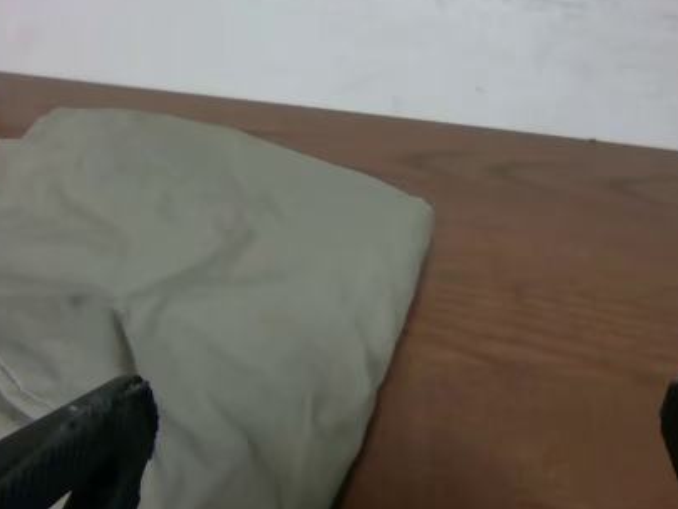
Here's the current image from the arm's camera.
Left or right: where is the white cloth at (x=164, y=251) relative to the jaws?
Left

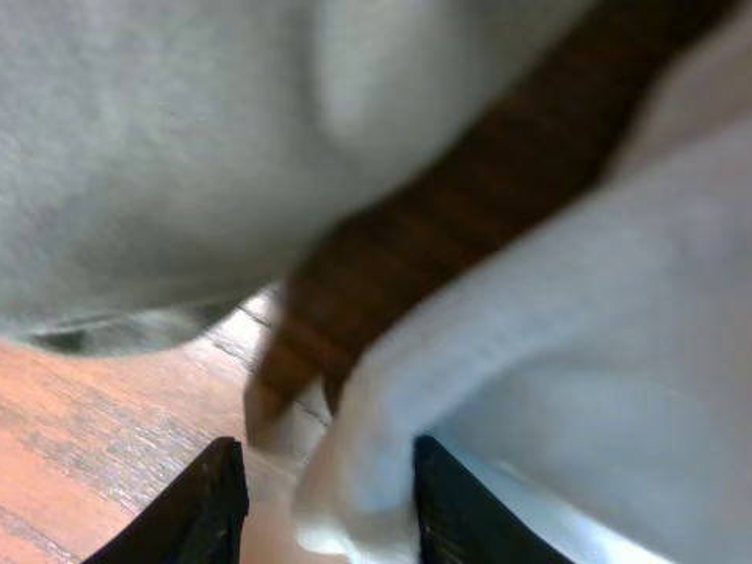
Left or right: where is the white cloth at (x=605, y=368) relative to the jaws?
Right

